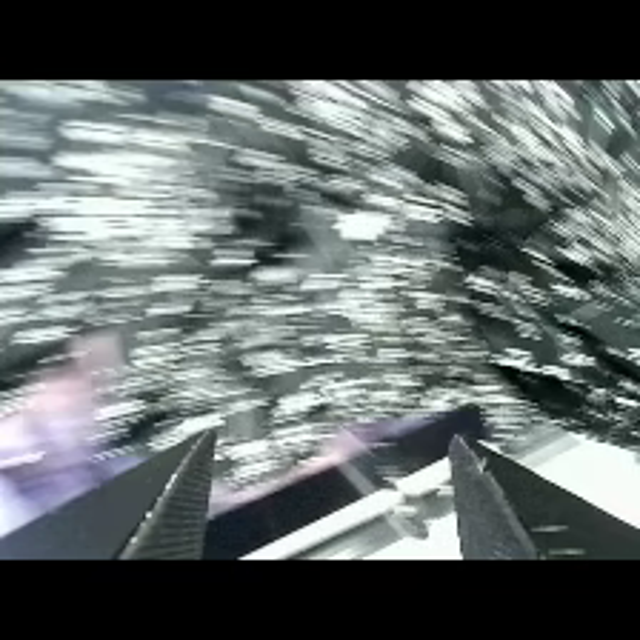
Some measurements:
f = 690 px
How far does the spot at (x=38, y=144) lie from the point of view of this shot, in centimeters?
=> The range from the camera to the spot at (x=38, y=144) is 31.0 centimeters.
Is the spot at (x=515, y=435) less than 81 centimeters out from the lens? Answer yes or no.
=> yes
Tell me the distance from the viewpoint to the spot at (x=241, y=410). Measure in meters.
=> Measured from the camera, the spot at (x=241, y=410) is 0.392 meters away.
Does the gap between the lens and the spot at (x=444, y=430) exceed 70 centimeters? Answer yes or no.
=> no
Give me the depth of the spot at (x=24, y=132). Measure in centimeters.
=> Relative to the camera, the spot at (x=24, y=132) sits at a depth of 30.6 centimeters.
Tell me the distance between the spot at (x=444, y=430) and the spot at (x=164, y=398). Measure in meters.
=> In the real scene, the spot at (x=444, y=430) and the spot at (x=164, y=398) are separated by 0.193 meters, point to point.
